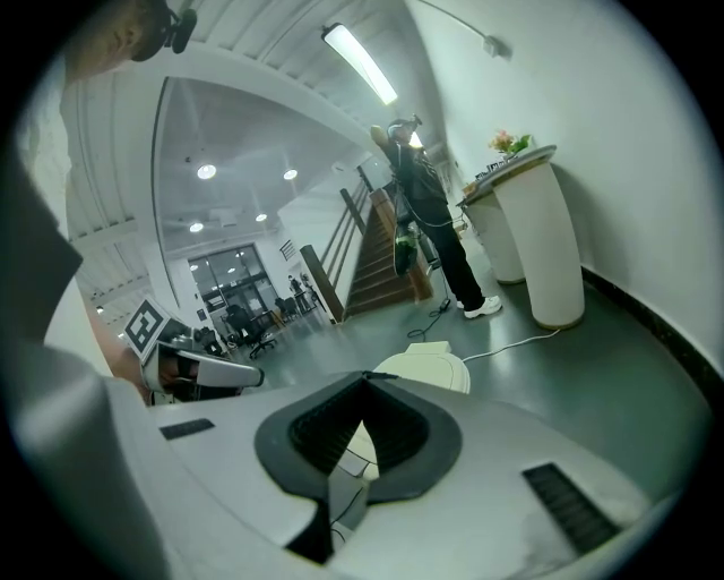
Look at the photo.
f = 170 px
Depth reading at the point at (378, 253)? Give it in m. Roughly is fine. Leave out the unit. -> 3.1
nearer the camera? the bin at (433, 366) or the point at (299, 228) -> bin at (433, 366)
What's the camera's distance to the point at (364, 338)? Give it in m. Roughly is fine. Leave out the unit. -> 1.7
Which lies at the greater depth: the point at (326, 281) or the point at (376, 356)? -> point at (326, 281)
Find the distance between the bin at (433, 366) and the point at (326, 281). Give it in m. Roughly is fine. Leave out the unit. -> 2.4
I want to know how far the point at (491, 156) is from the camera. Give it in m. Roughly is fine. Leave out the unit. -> 1.3
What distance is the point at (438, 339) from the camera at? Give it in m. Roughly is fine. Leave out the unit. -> 1.1
